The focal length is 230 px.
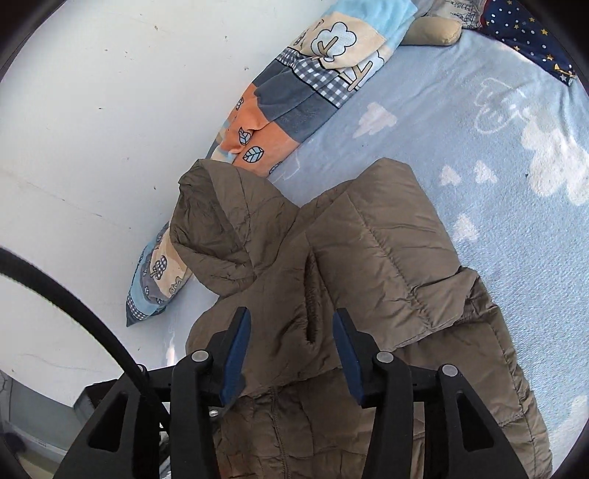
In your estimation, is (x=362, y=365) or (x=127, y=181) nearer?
(x=362, y=365)

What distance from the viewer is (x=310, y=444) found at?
176 mm

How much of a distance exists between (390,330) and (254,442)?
0.831 ft

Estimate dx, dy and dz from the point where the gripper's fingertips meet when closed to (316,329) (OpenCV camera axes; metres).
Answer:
(0.022, 0.030, 0.063)

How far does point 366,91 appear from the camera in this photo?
36.7cm

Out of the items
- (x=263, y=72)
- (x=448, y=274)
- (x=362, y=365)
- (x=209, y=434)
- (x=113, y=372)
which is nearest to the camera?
(x=209, y=434)

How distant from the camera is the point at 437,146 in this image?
0.22 metres

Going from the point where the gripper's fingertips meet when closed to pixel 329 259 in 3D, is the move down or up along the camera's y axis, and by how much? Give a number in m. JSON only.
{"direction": "up", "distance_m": 0.031}

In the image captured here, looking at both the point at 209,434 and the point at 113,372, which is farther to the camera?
the point at 113,372

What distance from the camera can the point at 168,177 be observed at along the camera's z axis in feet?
3.14

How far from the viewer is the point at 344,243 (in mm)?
216

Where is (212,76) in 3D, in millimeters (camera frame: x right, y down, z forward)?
(-307, -700, 649)

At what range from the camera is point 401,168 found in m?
0.20

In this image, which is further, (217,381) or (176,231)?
(176,231)

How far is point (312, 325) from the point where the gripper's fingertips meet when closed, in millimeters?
75

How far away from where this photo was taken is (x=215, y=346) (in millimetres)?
86

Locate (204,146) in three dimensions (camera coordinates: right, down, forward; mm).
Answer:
(-384, -482, 883)

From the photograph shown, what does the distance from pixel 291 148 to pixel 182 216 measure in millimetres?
298

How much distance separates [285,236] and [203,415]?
0.31m

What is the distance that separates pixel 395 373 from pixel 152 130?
1.12 m

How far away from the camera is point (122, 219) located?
107.2cm

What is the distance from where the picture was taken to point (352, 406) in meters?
0.17

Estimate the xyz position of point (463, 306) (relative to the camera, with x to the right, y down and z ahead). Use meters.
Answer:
(0.130, 0.039, 0.130)

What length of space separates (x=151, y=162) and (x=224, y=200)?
831 millimetres

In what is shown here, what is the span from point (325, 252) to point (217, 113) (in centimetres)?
87.1

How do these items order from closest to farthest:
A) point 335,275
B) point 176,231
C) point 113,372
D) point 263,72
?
point 335,275 < point 176,231 < point 263,72 < point 113,372

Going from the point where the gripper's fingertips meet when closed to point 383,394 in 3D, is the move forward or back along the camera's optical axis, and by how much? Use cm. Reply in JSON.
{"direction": "back", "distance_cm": 6.8}
